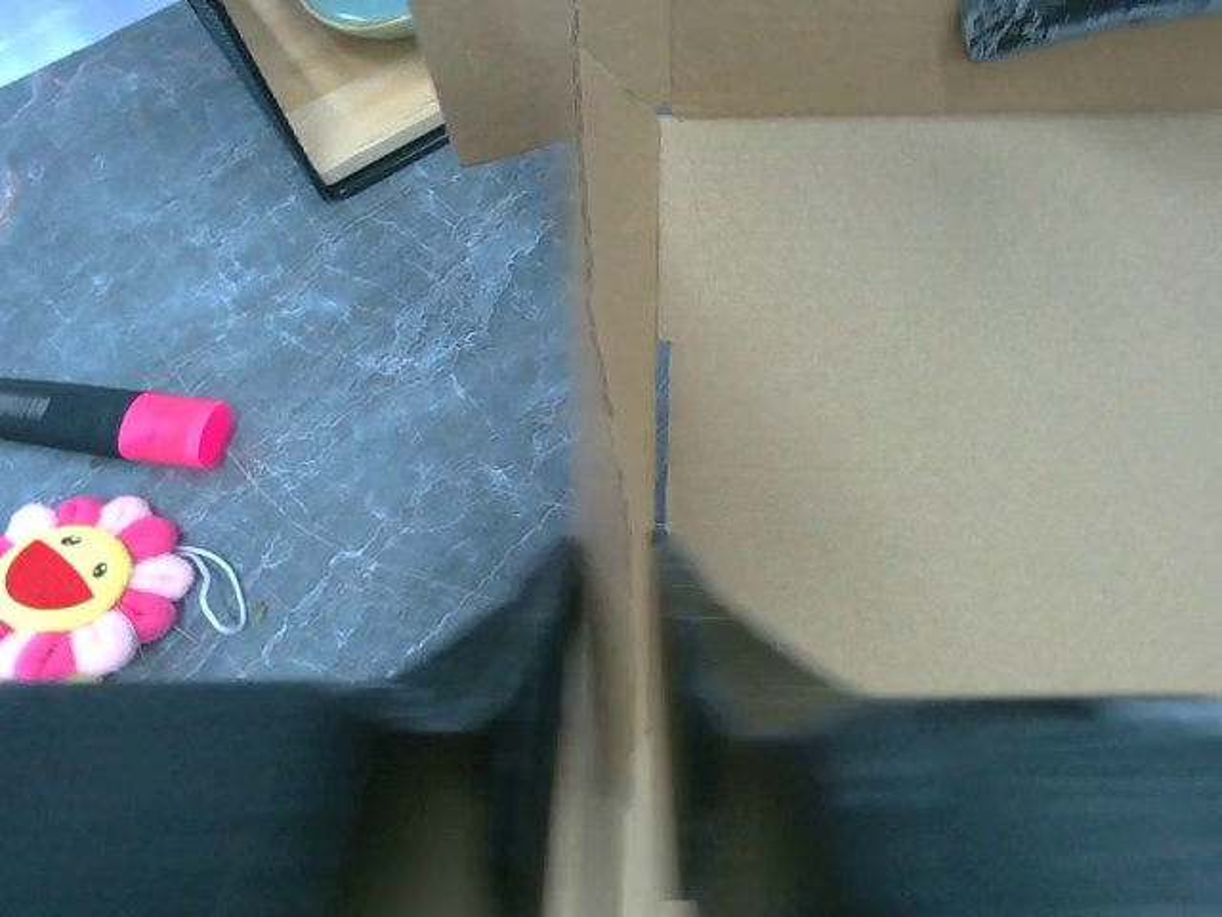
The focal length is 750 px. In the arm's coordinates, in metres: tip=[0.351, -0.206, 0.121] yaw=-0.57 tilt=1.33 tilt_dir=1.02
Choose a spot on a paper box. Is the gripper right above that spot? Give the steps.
Paper box: at (919, 383)
Spot straight below the gripper: (641, 658)
Error right in the picture ~ 0.071 m
Error up in the picture ~ 0.047 m
Picture right, in the arm's axes = (cos(yaw), sin(yaw)) = (cos(-0.57), sin(-0.57)) = (0.842, -0.540)
Picture up, in the arm's axes = (-sin(yaw), cos(yaw)) = (0.540, 0.842)
Move = error right * picture right + error up * picture up = 0.071 * (0.842, -0.540) + 0.047 * (0.540, 0.842) = (0.085, 0.001) m
New position = tip + move = (0.351, -0.206) + (0.085, 0.001) = (0.436, -0.205) m
Distance to move = sqrt(0.085**2 + 0.001**2) = 0.085 m
Lined up (within 0.02 m)? 0.085 >= 0.02, so no
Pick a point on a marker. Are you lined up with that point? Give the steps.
Marker: at (117, 423)
Spot straight below the gripper: (641, 658)
Error right in the picture ~ -0.190 m
Error up in the picture ~ 0.082 m
Picture right, in the arm's axes = (cos(yaw), sin(yaw)) = (cos(-0.57), sin(-0.57)) = (0.842, -0.540)
Picture up, in the arm's axes = (-sin(yaw), cos(yaw)) = (0.540, 0.842)
Move = error right * picture right + error up * picture up = -0.190 * (0.842, -0.540) + 0.082 * (0.540, 0.842) = (-0.116, 0.172) m
New position = tip + move = (0.351, -0.206) + (-0.116, 0.172) = (0.235, -0.034) m
Distance to move = sqrt((-0.116)**2 + 0.172**2) = 0.207 m
Lined up (within 0.02 m)? 0.207 >= 0.02, so no
